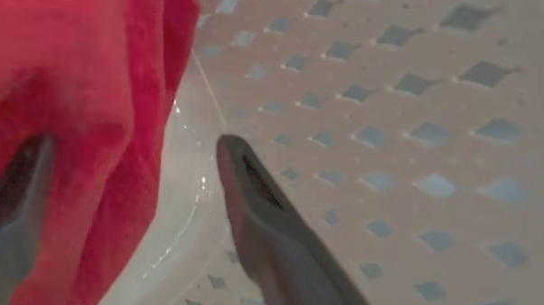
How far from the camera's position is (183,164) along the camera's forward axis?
0.503 ft

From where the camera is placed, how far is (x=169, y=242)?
0.16 metres

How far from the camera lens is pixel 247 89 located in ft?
0.42

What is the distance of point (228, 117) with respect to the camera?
14.0cm

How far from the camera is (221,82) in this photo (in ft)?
0.44
